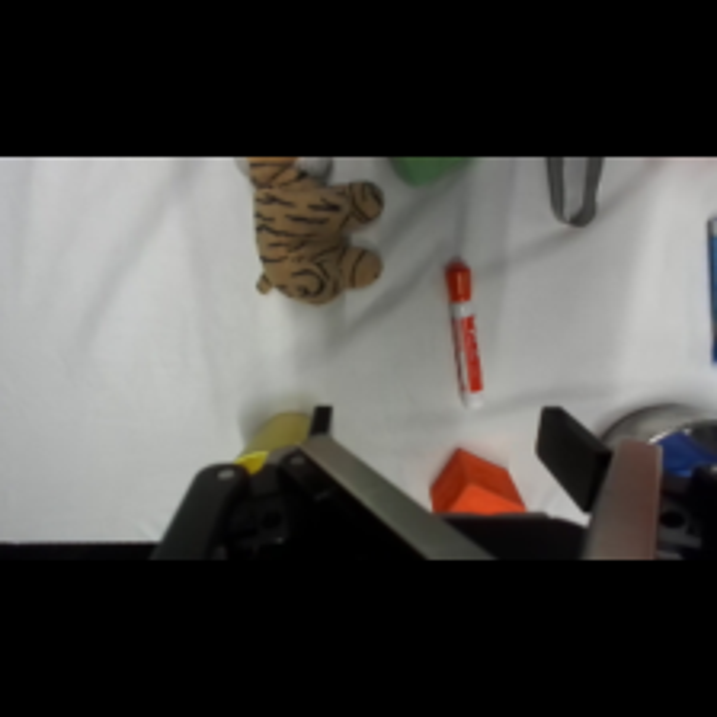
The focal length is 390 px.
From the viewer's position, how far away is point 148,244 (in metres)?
0.312

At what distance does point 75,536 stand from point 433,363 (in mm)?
425

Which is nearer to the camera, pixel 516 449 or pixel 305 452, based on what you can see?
pixel 305 452

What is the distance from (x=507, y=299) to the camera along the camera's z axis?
0.314 m

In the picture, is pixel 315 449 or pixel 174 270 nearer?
pixel 315 449

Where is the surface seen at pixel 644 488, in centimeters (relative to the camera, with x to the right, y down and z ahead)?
(6.6, 2.9, 8.9)

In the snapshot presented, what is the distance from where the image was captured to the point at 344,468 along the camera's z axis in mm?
98

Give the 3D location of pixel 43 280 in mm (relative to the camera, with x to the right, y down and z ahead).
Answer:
(-266, -70, 325)

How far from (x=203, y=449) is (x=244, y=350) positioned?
0.114m

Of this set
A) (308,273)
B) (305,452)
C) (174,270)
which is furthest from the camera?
(174,270)

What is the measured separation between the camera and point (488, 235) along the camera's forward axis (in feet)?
0.978

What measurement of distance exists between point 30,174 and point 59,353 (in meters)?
0.147

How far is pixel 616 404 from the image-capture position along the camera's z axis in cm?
33.8

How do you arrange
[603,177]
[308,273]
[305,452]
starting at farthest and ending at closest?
1. [603,177]
2. [308,273]
3. [305,452]

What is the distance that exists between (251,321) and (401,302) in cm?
12.8

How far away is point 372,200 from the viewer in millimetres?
267

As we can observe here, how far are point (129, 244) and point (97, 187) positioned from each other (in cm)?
4.6

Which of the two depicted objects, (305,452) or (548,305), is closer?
(305,452)

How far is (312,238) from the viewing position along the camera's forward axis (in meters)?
0.247

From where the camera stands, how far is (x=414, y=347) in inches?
13.04

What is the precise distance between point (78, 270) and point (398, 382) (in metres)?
0.284

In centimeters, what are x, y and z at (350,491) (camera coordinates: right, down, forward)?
(-0.2, 2.9, 8.9)

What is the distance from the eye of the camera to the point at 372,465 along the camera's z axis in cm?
37.2
